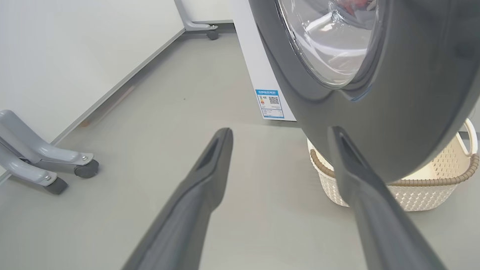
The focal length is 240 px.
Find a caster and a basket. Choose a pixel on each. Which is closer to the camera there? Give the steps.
Caster: pixel (85, 171), depth ≈ 68.5 cm
Basket: pixel (421, 191), depth ≈ 39.2 cm
Depths: 39.2 < 68.5
Closer to the camera: basket
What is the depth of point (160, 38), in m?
1.16
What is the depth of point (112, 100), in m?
0.99
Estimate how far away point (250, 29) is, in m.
0.53
